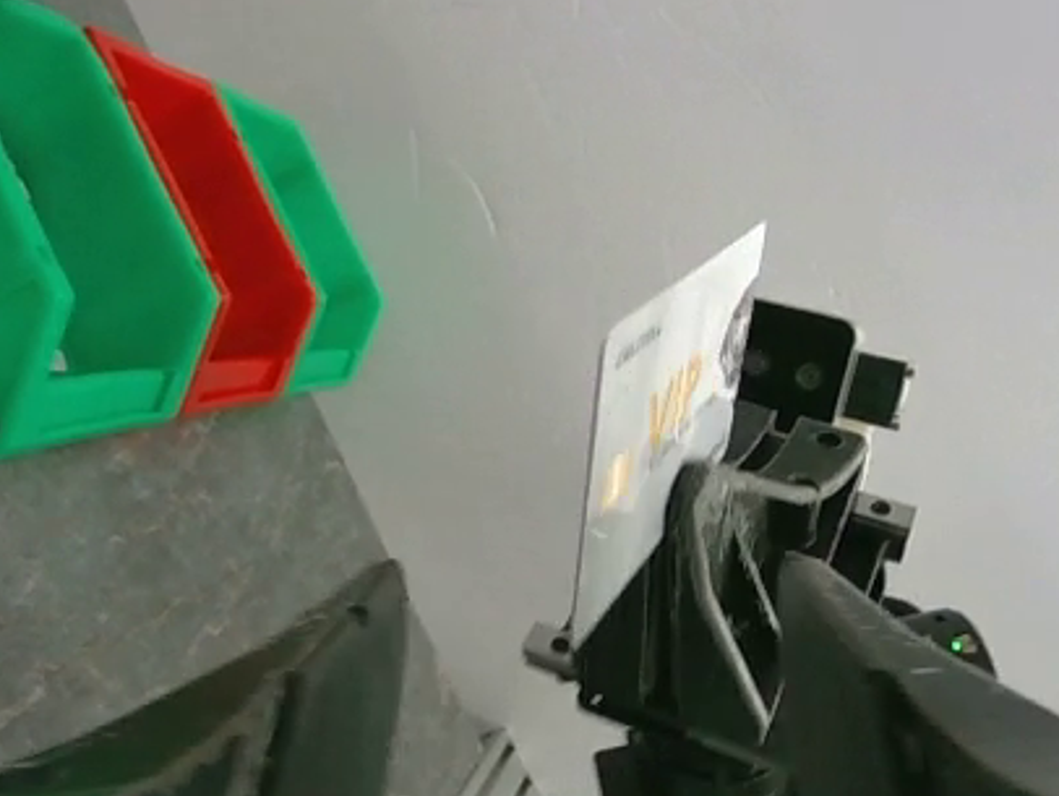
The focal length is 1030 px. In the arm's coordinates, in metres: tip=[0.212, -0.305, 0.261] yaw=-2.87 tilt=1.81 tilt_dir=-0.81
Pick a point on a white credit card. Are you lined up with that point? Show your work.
White credit card: pixel (666, 424)
Going straight down, the gripper lands: left of the image
Offset right in the image ≈ -0.006 m (measured in the arm's xy plane; from this camera angle, the point appears right of the landing spot)
Offset up in the image ≈ 0.038 m
Image right, in the arm's axes = (cos(yaw), sin(yaw)) = (cos(-2.87), sin(-2.87)) = (-0.963, -0.268)
Image up, in the arm's axes = (-sin(yaw), cos(yaw)) = (0.268, -0.963)
Move = offset right × image right + offset up × image up = -0.006 × (-0.963, -0.268) + 0.038 × (0.268, -0.963) = (0.016, -0.035) m
Goal = tip + move = (0.212, -0.305) + (0.016, -0.035) = (0.228, -0.340) m
Length of the move = √(0.016² + (-0.035)²) = 0.038 m
Lined up (within 0.02 m)? 0.038 ≥ 0.02, so no
